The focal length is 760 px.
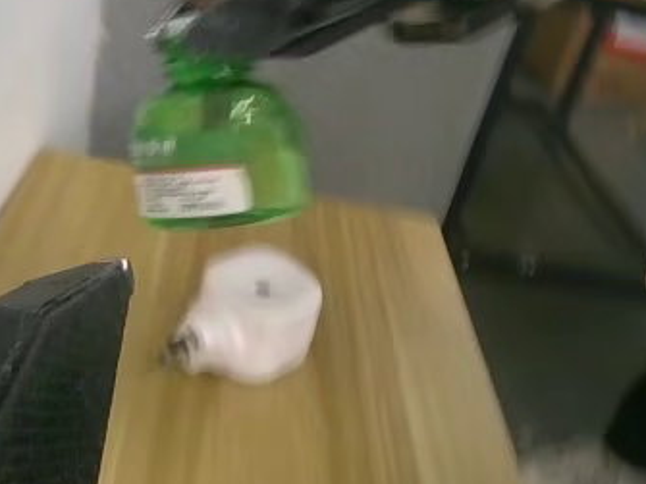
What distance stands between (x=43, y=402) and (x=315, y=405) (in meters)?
0.314

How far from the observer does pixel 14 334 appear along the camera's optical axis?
74 millimetres

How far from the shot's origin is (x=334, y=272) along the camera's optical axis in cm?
48.3

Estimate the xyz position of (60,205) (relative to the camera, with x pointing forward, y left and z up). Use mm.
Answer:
(480, 165, 24)

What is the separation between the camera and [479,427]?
40.3cm

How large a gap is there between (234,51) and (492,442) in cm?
27.5

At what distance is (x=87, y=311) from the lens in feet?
0.285

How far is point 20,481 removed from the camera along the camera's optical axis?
67 millimetres

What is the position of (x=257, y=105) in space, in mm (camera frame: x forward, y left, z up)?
(201, 17, 36)

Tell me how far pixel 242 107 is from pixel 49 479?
139mm

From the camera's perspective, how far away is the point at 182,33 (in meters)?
0.190

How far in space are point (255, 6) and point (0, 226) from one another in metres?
0.312

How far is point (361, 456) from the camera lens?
362mm

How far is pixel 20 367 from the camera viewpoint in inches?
2.75

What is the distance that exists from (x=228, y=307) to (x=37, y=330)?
0.301 m

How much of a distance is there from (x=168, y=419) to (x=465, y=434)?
151 millimetres

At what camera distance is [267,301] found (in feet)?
1.263

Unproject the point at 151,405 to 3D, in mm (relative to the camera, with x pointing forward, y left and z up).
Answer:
(356, 79, -75)
